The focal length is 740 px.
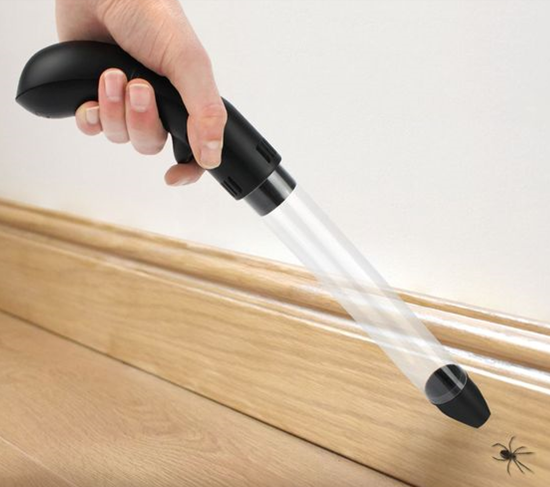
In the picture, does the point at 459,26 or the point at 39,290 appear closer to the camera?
the point at 459,26

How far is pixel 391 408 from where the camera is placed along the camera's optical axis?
19.2 inches

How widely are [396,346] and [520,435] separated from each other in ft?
0.35

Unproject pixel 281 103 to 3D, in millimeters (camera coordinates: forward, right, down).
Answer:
(560, 5, -106)

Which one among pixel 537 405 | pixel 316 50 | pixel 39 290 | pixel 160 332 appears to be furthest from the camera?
pixel 39 290

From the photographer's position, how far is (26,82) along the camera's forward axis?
35cm

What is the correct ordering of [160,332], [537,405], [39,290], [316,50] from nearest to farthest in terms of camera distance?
[537,405], [316,50], [160,332], [39,290]

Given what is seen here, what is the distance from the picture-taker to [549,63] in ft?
1.42

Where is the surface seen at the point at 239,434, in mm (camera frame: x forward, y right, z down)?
(539, -26, 139)

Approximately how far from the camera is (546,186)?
44 centimetres

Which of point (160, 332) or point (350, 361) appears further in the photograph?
point (160, 332)

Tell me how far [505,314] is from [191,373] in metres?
0.27

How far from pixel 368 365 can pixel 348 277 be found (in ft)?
0.40

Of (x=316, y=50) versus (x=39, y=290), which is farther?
(x=39, y=290)

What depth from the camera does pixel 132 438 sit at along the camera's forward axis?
1.70ft

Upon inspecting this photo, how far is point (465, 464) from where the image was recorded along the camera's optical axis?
46cm

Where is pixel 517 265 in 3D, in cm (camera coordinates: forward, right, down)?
(46, 15, 1)

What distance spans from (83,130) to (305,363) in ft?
0.79

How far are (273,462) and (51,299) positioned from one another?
34 centimetres

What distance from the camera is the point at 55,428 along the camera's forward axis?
532 mm

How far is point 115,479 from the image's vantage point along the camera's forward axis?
46 centimetres

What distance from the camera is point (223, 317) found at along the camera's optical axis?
1.89ft

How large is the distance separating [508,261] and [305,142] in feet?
0.57
